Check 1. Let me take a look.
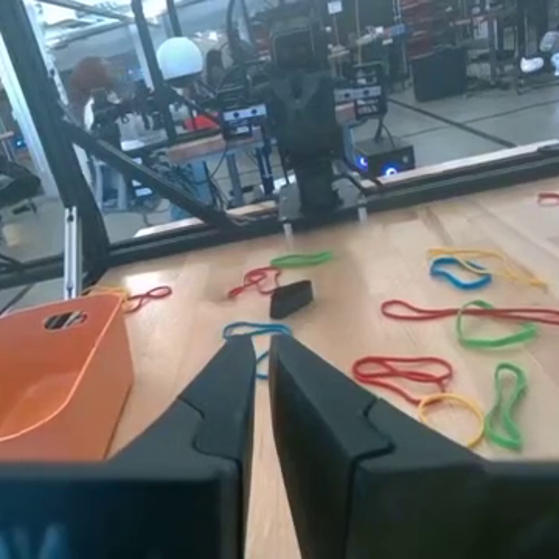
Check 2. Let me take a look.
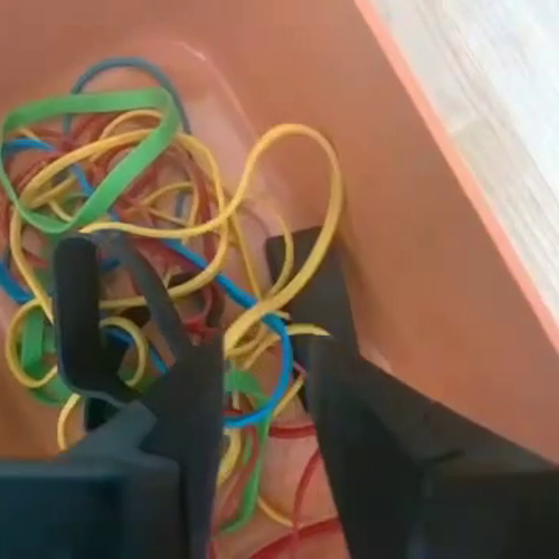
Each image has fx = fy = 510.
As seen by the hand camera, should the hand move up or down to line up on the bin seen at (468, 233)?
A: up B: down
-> A
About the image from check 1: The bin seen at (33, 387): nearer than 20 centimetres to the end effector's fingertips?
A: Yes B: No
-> B
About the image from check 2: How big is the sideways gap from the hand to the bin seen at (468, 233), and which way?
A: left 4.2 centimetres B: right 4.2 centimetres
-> B
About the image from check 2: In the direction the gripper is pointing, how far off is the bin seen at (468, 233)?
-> 0.6 centimetres.
